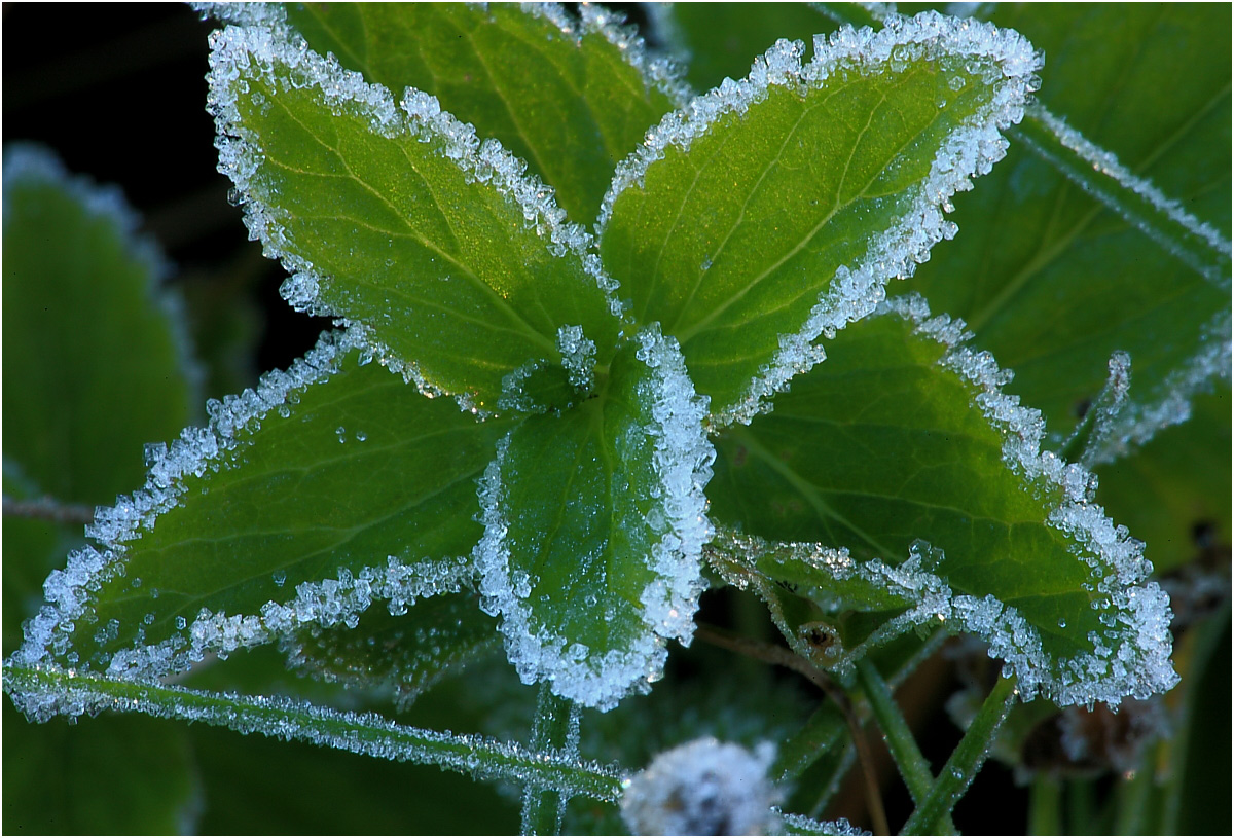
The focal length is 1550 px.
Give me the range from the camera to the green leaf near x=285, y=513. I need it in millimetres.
86 mm
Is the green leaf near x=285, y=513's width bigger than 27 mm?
no
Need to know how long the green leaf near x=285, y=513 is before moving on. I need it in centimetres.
3.0 cm
